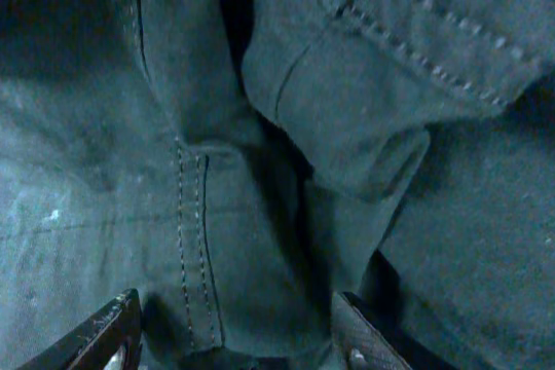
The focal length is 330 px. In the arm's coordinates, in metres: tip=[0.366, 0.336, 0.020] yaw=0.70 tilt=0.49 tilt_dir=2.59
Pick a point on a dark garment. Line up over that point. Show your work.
Dark garment: at (140, 190)
Spot straight below the gripper: (242, 306)
Error right in the picture: about -0.038 m
Error up in the picture: about 0.033 m
Picture right, in the arm's axes = (cos(yaw), sin(yaw)) = (cos(0.70), sin(0.70)) = (0.765, 0.644)
Picture up, in the arm's axes = (-sin(yaw), cos(yaw)) = (-0.644, 0.765)
Move = error right * picture right + error up * picture up = -0.038 * (0.765, 0.644) + 0.033 * (-0.644, 0.765) = (-0.050, 0.001) m
Target = tip + move = (0.366, 0.336) + (-0.050, 0.001) = (0.316, 0.337) m
Distance to move = sqrt((-0.050)^2 + 0.001^2) = 0.050 m
Lined up to begin with (within 0.02 m)? 0.050 >= 0.02, so no
